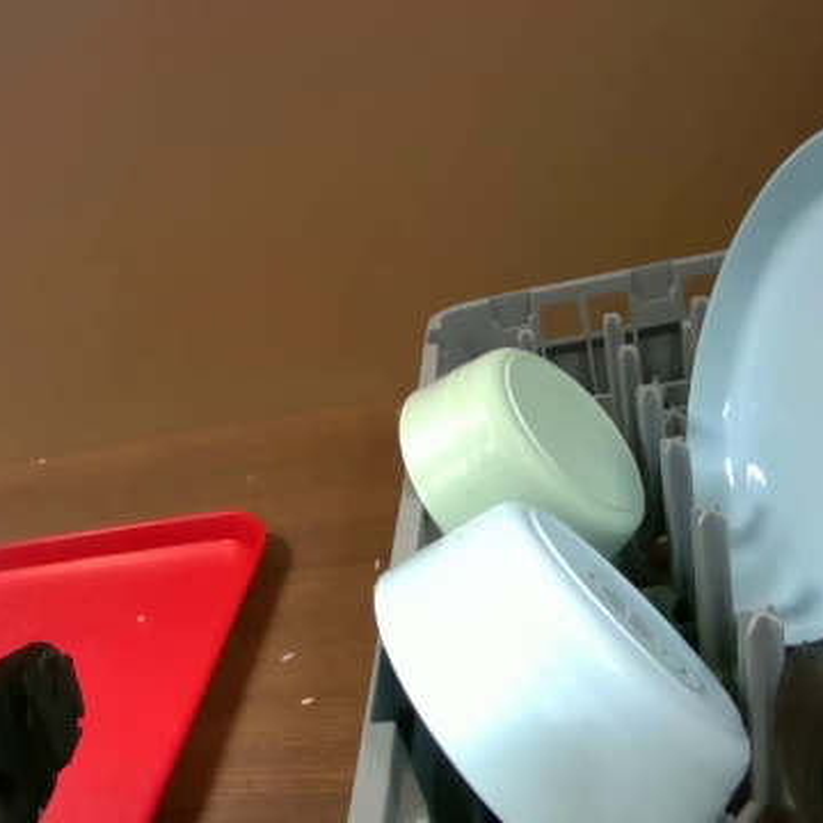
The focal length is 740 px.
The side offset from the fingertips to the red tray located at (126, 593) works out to 19 cm left.
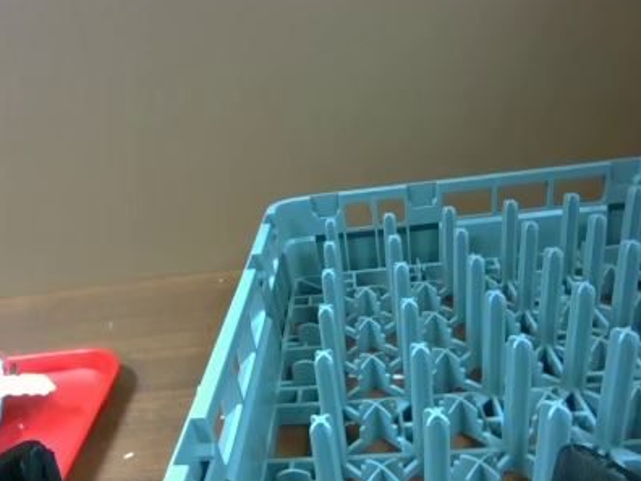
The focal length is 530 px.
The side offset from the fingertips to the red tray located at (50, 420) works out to 20 cm left.
